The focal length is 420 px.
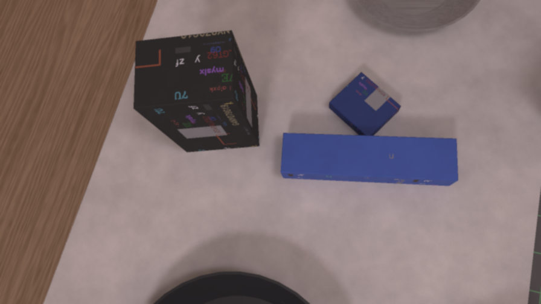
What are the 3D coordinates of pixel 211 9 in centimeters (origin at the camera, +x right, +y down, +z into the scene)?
(-8.1, -19.3, 57.2)

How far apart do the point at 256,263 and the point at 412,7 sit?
0.370m

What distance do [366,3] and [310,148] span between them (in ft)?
0.674

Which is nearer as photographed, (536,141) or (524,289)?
(524,289)

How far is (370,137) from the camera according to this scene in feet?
1.527

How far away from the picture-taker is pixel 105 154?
1.759 feet

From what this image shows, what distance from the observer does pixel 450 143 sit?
453 mm

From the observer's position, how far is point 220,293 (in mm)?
464

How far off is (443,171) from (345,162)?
0.103 m

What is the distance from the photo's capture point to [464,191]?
47.3 centimetres

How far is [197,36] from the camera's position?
38.5 centimetres

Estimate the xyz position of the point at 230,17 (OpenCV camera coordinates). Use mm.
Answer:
(-53, -180, 565)

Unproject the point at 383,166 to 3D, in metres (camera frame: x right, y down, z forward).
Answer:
(0.121, 0.016, 0.455)

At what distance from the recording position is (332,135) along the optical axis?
471 millimetres

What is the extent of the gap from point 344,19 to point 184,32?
21.3 centimetres

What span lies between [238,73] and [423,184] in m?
0.246

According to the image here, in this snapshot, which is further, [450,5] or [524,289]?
[450,5]

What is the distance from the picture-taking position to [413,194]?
1.570ft

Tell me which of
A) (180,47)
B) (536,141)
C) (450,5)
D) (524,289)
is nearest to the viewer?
(180,47)

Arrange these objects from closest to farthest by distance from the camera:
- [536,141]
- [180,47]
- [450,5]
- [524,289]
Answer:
[180,47] → [524,289] → [536,141] → [450,5]

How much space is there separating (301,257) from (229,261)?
8.2 centimetres

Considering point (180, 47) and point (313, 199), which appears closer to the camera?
point (180, 47)

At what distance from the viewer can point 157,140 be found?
1.747 ft
